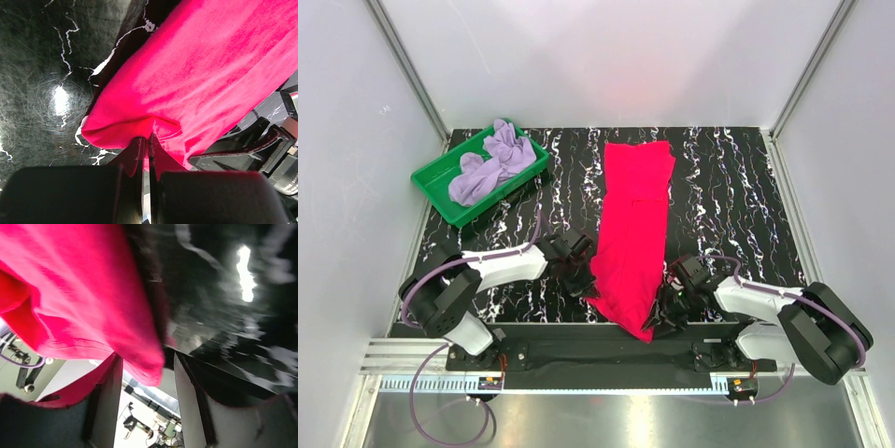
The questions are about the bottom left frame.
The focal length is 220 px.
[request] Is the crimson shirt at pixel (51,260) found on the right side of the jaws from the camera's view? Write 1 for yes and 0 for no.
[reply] 0
